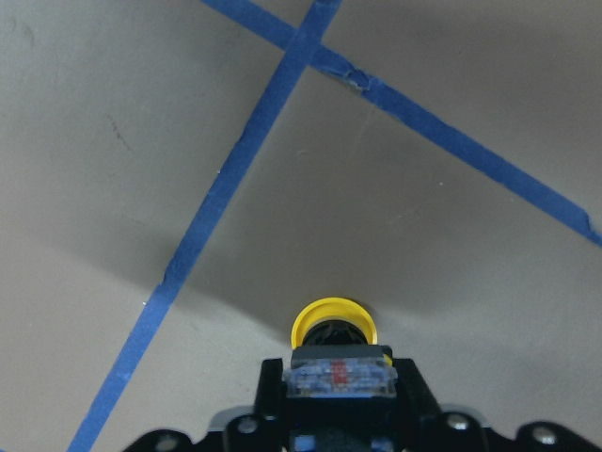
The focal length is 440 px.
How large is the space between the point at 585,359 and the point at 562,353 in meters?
0.012

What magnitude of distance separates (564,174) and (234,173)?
0.144 m

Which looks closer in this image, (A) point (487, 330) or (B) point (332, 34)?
(B) point (332, 34)

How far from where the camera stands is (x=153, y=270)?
0.647ft

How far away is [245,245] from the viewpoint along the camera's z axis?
196mm

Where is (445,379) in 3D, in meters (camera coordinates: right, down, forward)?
(0.067, 0.072, 0.207)

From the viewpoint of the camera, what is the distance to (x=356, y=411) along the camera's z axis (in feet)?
0.430

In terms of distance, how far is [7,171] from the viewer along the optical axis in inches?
7.45

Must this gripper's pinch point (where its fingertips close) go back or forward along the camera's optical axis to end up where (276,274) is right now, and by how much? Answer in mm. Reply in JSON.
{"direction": "forward", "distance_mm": 38}

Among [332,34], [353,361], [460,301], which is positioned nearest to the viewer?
[353,361]

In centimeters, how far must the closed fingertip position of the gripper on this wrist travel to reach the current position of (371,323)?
4.2

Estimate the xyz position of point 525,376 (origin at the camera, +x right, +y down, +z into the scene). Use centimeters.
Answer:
(10.6, 7.1, 20.7)

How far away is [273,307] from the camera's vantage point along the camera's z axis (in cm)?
20.1

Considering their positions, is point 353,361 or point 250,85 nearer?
point 353,361

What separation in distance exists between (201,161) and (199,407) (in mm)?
117

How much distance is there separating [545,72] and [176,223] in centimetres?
17.1

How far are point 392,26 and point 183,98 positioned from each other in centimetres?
9.2

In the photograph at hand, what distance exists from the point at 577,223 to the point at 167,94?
18.8cm

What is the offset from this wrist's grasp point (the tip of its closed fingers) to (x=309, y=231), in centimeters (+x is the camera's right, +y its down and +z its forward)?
(-1.0, -5.6, 3.4)

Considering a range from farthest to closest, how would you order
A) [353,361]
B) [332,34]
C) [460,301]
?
[460,301], [332,34], [353,361]

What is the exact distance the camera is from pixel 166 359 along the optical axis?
205 mm

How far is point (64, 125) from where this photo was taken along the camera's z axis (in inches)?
7.32

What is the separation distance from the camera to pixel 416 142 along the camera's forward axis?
188 mm

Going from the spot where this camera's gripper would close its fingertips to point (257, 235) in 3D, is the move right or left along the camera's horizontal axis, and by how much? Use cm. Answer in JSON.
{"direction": "left", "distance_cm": 3.3}

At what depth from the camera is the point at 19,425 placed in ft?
0.691

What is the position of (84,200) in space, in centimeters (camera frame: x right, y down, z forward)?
(-9.6, -1.2, 19.2)

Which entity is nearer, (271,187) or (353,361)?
(353,361)
